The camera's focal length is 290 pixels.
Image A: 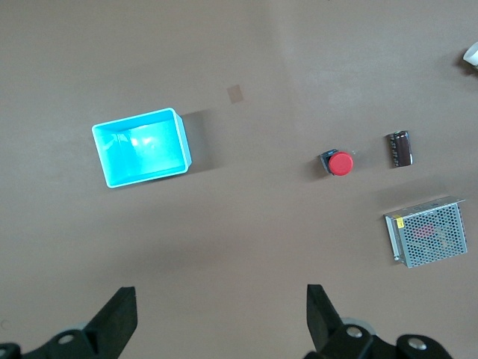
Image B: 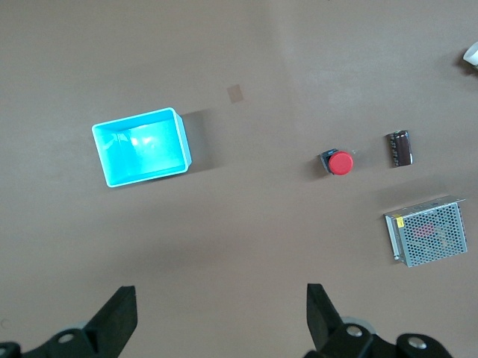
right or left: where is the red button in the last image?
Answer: right
